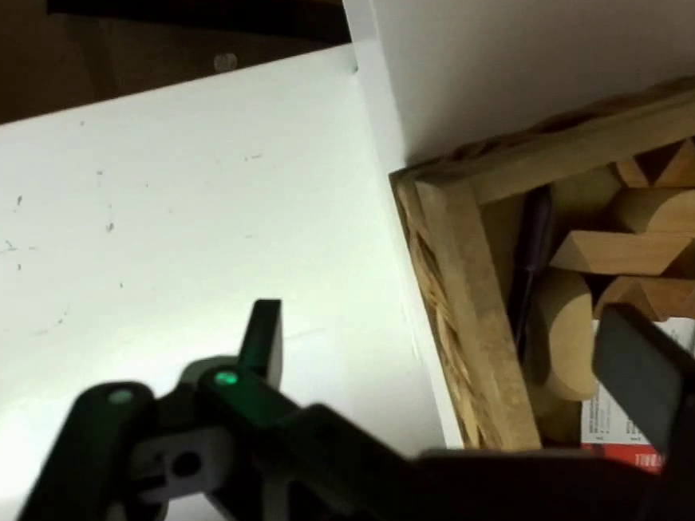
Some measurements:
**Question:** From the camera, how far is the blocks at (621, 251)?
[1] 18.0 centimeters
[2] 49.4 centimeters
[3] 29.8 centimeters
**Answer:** 3

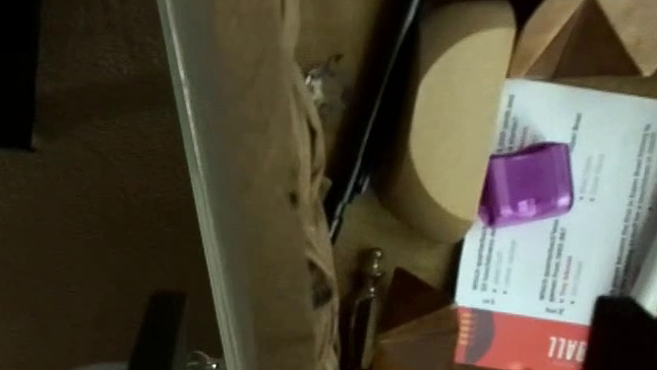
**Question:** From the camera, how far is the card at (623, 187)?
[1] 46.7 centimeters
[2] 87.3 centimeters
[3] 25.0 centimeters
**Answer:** 3

